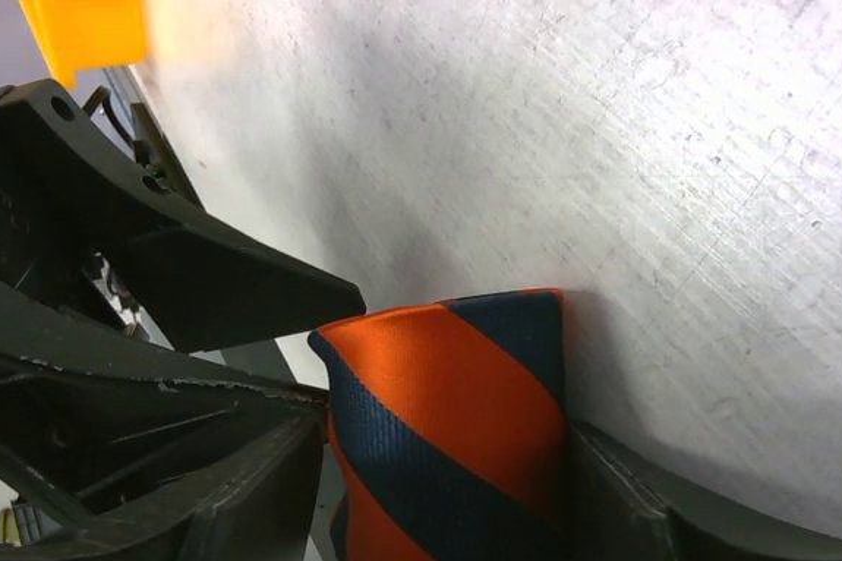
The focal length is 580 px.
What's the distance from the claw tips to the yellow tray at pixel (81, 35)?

40.0 centimetres

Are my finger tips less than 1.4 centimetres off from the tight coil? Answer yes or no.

no

